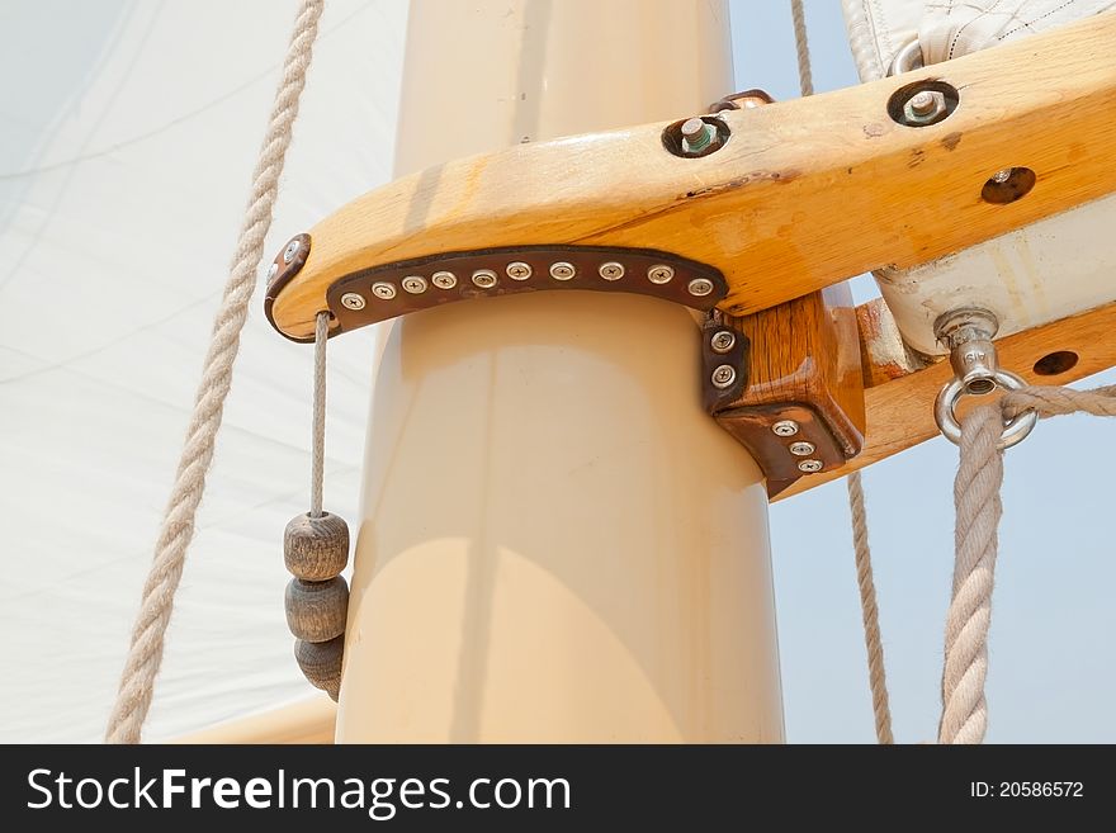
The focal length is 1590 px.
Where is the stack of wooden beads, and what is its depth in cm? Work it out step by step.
Position in the image: (317, 596)
Opposite edges: (315, 517), (322, 690)
Apparent size = sqrt((322 - 315)^2 + (690 - 517)^2) = 173 px
Actual size: about 9.7 cm
Distance from the camera = focal length * actual size / apparent size = 1590 * 9.7 / 173 = 89.2 cm
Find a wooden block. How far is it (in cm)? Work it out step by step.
Position in the image: (793, 386)
Opposite edges: (783, 490), (803, 297)
Apparent size = sqrt((803 - 783)^2 + (490 - 297)^2) = 194 px
Actual size: about 10.9 cm
Distance from the camera = focal length * actual size / apparent size = 1590 * 10.9 / 194 = 89.3 cm
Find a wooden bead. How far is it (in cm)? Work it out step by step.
Position in the image: (316, 547)
Opposite edges: (292, 572), (341, 519)
Apparent size = sqrt((341 - 292)^2 + (572 - 519)^2) = 72 px
Actual size: about 4.0 cm
Distance from the camera = focal length * actual size / apparent size = 1590 * 4.0 / 72 = 88.3 cm
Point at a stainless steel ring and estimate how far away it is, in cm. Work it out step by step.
Position in the image: (1010, 426)
Opposite edges: (934, 407), (1038, 416)
Apparent size = sqrt((1038 - 934)^2 + (416 - 407)^2) = 104 px
Actual size: about 5.9 cm
Distance from the camera = focal length * actual size / apparent size = 1590 * 5.9 / 104 = 90.2 cm
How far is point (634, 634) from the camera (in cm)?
81.1
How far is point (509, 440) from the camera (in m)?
0.856
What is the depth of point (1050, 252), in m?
0.899
